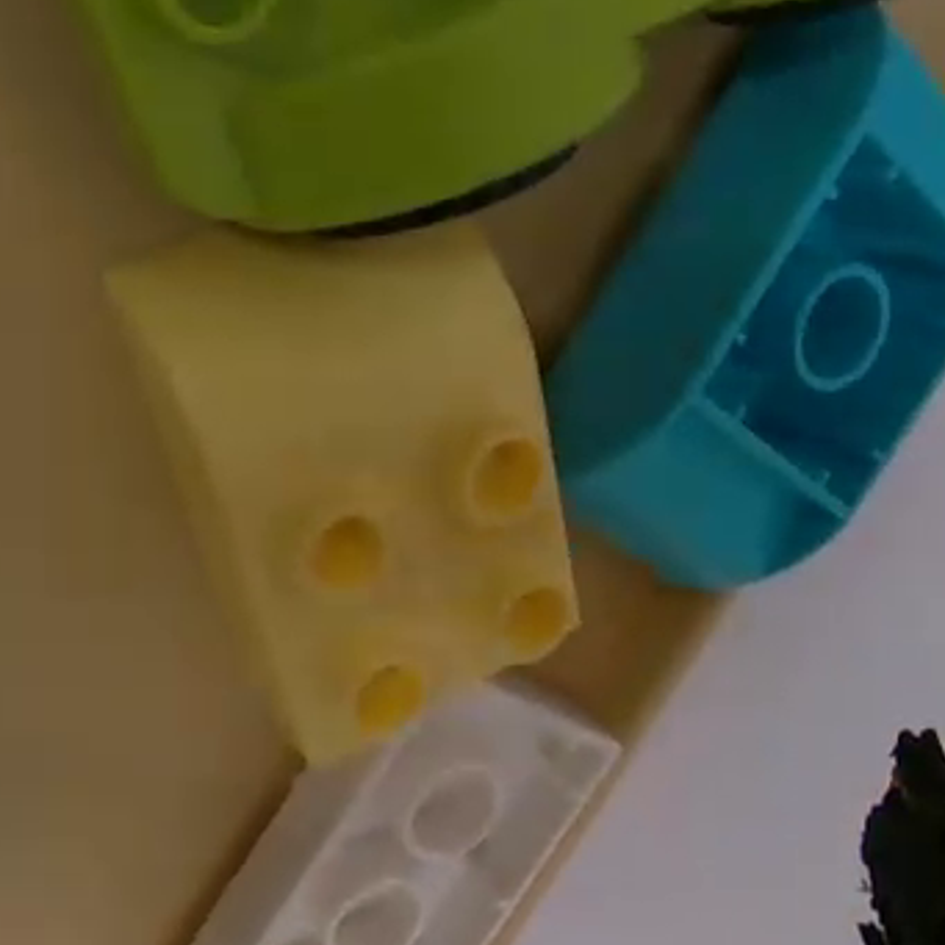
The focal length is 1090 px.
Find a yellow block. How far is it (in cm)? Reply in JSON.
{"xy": [259, 408], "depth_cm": 9.1}
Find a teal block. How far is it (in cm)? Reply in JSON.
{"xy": [699, 311], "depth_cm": 10.6}
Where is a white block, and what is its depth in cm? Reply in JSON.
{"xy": [367, 868], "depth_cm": 12.2}
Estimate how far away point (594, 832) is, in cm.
15.9
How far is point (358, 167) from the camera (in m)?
0.078
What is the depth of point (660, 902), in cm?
17.1
